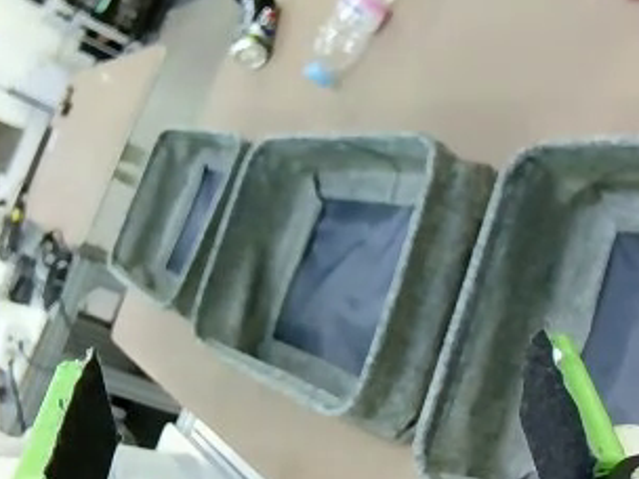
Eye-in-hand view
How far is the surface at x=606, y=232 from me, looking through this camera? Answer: about 481 mm
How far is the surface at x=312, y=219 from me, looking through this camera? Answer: about 790 mm
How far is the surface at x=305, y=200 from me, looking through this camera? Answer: about 798 mm
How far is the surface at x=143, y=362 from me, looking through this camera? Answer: about 1035 mm
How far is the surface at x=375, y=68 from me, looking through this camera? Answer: about 826 mm
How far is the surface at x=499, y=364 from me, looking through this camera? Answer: about 476 mm
